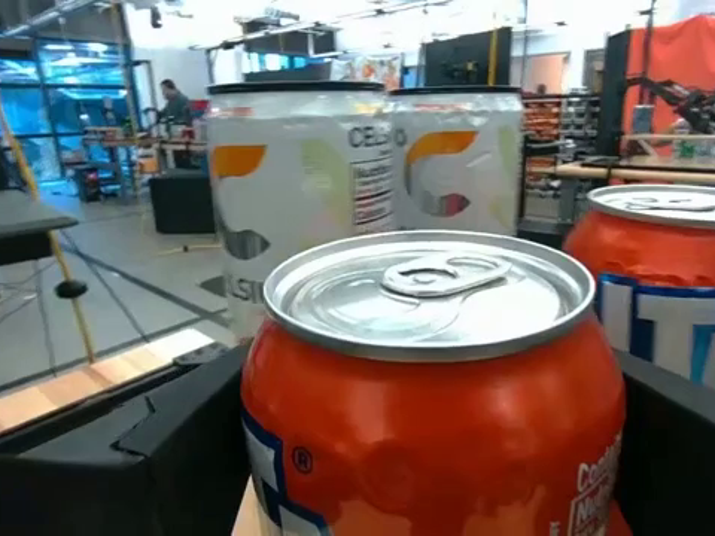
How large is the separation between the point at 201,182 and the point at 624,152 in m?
3.375

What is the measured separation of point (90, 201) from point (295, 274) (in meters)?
6.336

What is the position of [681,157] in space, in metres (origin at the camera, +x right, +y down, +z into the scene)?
(1.591, -0.544, 2.282)

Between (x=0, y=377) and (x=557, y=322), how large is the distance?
2.763 metres

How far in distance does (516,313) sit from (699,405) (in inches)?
1.20

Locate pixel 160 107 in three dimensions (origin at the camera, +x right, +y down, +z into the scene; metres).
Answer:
(-2.095, -1.705, 5.228)

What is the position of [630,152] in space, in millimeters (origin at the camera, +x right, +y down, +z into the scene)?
(1446, -610, 2477)

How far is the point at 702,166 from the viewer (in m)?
2.111

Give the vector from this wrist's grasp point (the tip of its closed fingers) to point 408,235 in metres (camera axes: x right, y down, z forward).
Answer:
(-0.005, -0.026, -0.008)

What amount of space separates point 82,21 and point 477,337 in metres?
6.289

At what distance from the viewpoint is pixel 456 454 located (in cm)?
6.0

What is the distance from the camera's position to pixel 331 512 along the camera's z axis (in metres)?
0.067

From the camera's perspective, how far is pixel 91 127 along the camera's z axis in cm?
528.6

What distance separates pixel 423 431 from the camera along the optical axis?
61 mm

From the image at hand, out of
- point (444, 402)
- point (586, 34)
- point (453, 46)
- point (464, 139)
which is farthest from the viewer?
point (586, 34)

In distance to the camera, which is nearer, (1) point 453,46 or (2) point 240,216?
(2) point 240,216

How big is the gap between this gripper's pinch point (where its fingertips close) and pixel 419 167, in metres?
0.098

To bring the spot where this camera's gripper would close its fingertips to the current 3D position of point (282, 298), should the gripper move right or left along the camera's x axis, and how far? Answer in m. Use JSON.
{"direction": "left", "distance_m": 0.028}

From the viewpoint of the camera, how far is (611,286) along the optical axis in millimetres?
126

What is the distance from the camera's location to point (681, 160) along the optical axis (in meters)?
2.265

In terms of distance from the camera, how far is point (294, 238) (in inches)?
5.43

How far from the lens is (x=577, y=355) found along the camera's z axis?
6.8cm

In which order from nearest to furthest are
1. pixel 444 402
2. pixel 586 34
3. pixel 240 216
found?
pixel 444 402
pixel 240 216
pixel 586 34

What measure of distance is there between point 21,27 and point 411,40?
397.6 centimetres

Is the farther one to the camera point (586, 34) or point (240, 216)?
point (586, 34)

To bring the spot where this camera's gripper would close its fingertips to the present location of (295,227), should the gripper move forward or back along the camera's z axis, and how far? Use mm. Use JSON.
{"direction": "forward", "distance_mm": 28}
